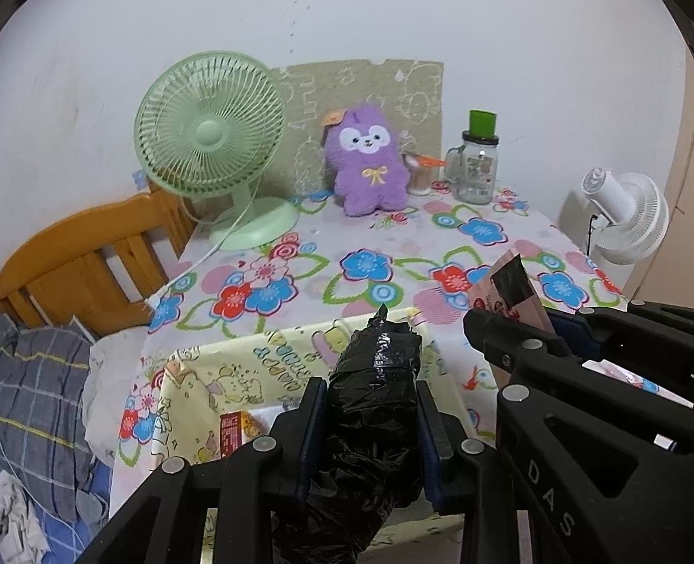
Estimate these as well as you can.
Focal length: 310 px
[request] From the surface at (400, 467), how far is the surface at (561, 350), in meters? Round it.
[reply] approx. 0.06 m
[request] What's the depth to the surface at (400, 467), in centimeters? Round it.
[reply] approx. 8 cm
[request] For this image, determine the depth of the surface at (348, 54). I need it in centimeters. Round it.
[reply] approx. 48 cm
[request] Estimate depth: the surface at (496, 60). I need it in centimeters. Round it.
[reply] approx. 50 cm
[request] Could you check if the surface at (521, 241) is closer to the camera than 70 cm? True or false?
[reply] true
